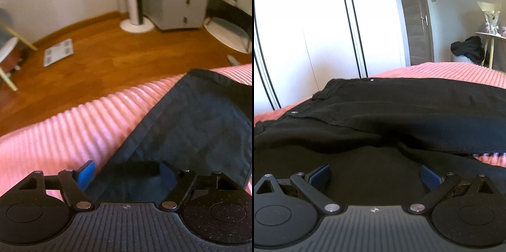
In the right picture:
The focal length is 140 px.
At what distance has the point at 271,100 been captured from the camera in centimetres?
98.3

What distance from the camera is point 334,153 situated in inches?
6.45

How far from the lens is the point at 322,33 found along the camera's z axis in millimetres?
950

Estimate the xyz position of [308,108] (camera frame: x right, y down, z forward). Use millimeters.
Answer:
(-147, -37, 271)

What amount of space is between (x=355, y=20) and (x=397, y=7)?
486mm

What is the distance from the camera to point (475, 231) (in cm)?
3.7

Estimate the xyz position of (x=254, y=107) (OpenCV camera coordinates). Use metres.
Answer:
(-1.094, -0.179, 0.907)

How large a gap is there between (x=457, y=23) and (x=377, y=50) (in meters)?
1.50

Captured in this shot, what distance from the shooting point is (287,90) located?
40.51 inches

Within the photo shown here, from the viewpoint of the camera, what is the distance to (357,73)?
1284 millimetres

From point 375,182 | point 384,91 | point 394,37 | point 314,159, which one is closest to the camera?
point 375,182

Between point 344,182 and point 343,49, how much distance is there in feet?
4.09

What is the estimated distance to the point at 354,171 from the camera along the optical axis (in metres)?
0.14

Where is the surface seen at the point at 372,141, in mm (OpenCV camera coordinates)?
(-9, 18, 166)

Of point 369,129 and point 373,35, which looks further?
point 373,35

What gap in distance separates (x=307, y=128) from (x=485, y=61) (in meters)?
1.99

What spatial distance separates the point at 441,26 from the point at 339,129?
2.61 meters

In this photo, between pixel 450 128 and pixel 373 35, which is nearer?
pixel 450 128

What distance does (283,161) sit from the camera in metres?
0.16

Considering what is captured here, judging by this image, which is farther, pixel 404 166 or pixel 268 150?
pixel 268 150

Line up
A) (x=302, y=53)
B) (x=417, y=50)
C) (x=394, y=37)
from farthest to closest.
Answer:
(x=417, y=50)
(x=394, y=37)
(x=302, y=53)

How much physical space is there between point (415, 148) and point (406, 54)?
1.50 meters

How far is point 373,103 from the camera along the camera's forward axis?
0.20m
